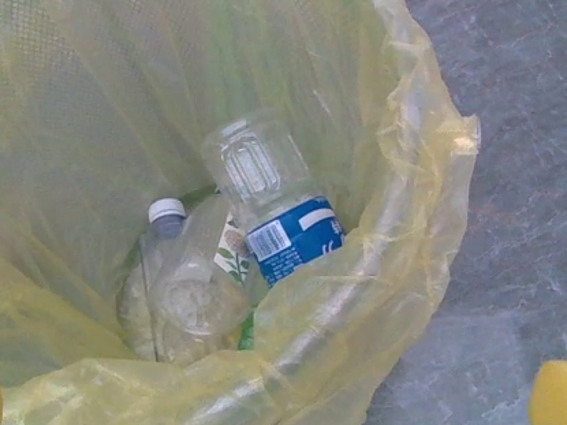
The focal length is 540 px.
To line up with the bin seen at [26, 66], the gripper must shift left.
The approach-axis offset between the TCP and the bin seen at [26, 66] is 9.8 inches.
